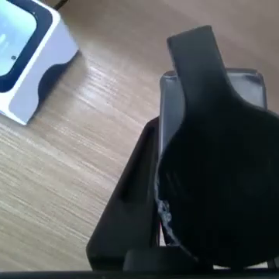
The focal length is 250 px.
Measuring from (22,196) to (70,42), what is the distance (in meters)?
0.170

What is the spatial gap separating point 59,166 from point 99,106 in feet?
0.260

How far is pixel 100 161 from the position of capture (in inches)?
11.52

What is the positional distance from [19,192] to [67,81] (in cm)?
13.2

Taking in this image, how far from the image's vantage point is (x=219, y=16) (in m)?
0.316

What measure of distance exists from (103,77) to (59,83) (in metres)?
0.049

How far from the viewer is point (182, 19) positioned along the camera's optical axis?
0.316m

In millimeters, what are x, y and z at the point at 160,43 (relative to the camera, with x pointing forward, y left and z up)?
(313, -27, 119)

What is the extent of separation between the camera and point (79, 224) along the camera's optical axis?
28.4 centimetres

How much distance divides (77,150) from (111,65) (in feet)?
0.349

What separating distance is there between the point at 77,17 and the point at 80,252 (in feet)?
0.878

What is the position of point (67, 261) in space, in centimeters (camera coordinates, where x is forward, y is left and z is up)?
(27.9, 7.4, -12.7)

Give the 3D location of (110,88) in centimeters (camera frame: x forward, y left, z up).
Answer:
(30.4, 3.2, 6.0)

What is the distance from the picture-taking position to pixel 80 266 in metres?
0.278

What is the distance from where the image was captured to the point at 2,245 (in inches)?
11.13

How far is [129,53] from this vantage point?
1.019 ft

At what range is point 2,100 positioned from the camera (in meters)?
0.250

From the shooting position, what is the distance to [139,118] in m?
0.299
